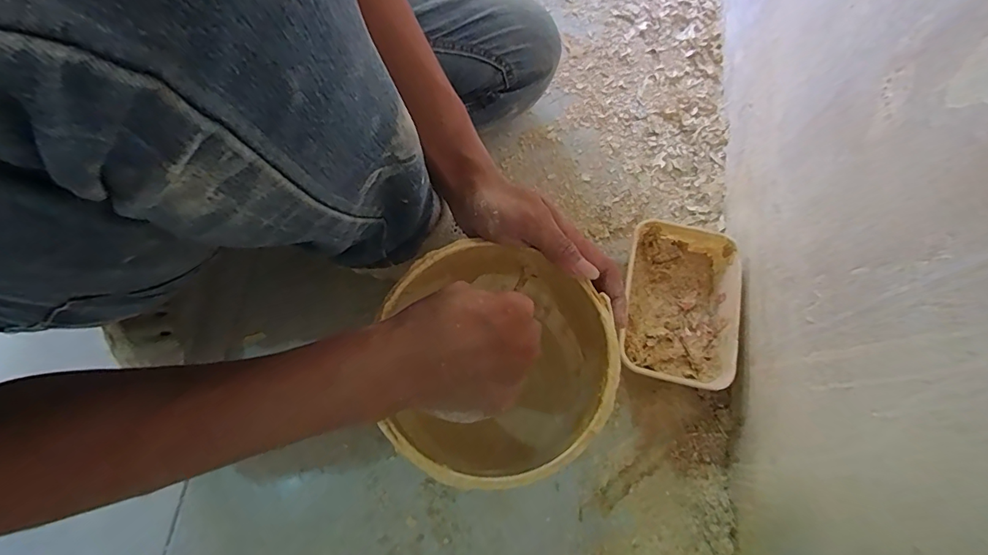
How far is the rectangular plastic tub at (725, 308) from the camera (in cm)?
51.1
